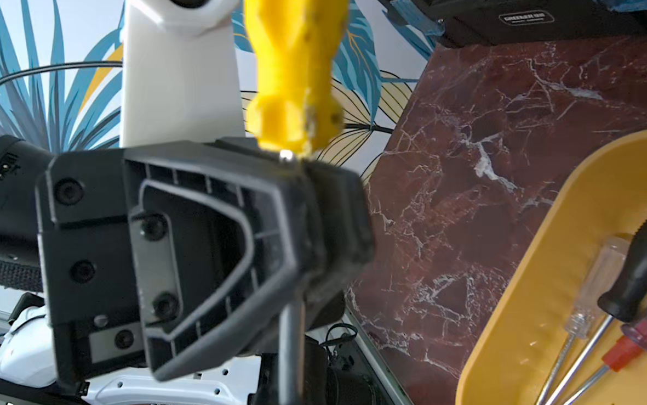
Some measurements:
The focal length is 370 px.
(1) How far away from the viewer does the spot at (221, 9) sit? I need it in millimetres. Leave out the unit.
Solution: 128
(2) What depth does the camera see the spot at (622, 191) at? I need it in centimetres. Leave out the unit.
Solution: 28.8
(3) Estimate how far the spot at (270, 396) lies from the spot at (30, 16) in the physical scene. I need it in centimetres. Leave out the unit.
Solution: 63.0
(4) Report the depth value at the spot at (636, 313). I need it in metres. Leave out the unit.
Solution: 0.270
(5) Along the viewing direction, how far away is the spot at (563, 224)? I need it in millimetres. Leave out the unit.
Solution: 289
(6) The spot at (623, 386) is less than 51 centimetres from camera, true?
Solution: Yep.
